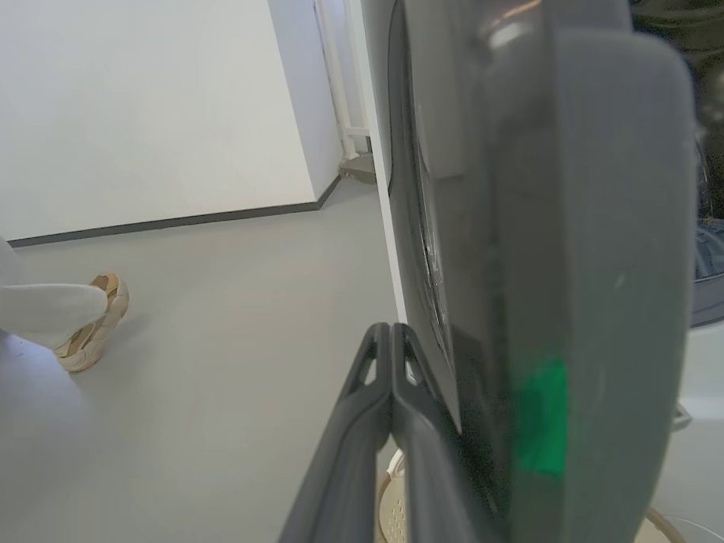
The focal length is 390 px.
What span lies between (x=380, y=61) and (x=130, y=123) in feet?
4.502

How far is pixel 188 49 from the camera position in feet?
4.194

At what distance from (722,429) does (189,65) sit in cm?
157.2

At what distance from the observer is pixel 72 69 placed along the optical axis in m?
1.331

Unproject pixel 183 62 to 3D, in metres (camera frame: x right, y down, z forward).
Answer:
(-0.592, -0.700, 1.302)

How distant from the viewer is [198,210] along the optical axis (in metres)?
1.573

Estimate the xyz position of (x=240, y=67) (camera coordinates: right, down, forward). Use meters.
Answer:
(-0.402, -0.685, 1.303)

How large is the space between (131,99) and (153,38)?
233 mm

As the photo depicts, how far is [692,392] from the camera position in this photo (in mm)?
298

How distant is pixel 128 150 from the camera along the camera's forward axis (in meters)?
1.474

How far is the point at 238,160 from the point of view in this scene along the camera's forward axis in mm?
1489

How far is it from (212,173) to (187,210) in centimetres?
18.9

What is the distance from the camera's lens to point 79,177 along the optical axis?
154.1 cm

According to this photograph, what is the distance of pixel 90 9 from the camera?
4.008 ft

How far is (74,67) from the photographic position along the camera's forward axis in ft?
4.349

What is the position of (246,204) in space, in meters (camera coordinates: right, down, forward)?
(-0.454, -0.268, 1.574)
